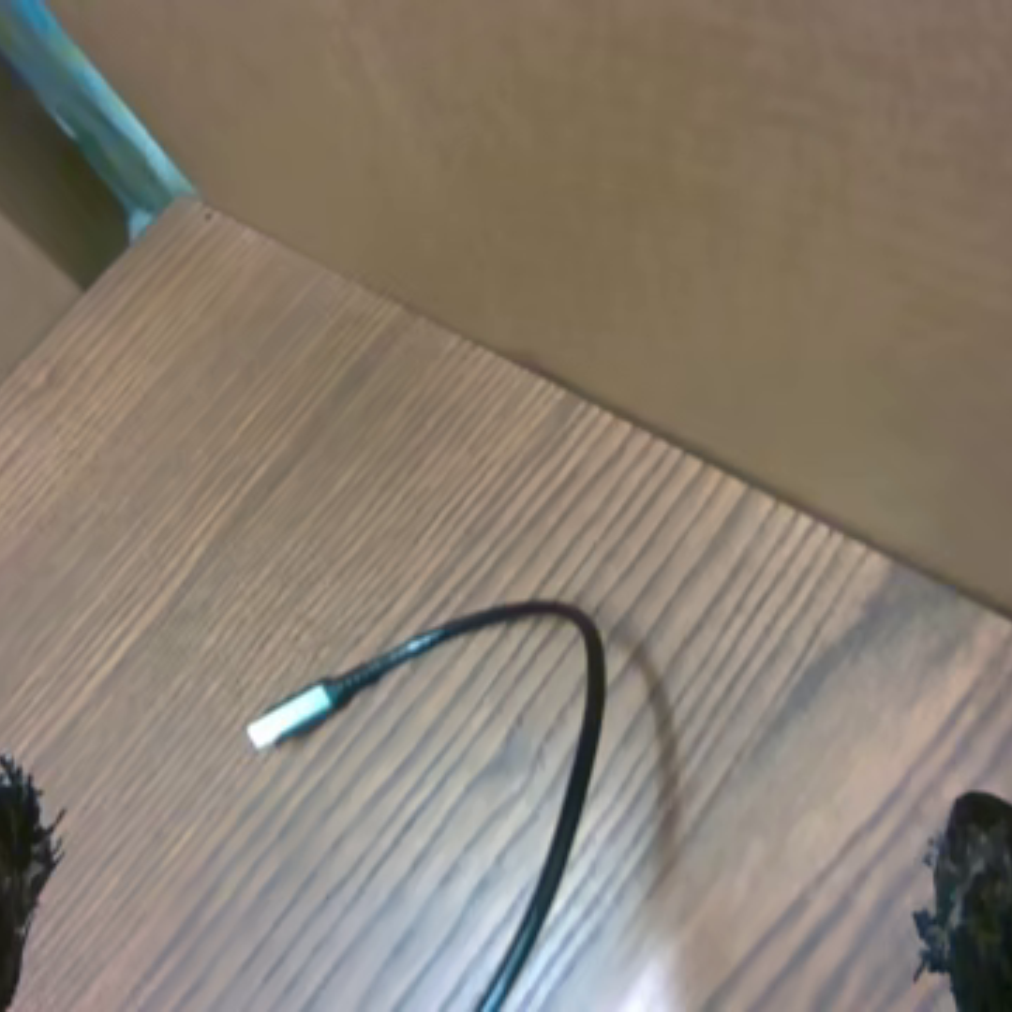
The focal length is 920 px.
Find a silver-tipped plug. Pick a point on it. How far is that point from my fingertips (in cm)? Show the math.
Where the fingertips would meet: pixel (495, 836), depth ≈ 9.5 cm
Silver-tipped plug: pixel (296, 715), depth ≈ 30.4 cm
Forward = object depth - fingertip depth = 30.4 - 9.5 = 20.9 cm
Right of the fingertips ≈ -6.7 cm
Down from the fingertips ≈ 3.7 cm
Straight-line distance = √(forward² + right² + down²) = √(20.9² + (-6.7)² + 3.7²) = 22.3 cm
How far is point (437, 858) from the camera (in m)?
0.272
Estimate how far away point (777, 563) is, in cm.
27.9
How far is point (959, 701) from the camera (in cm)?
24.8
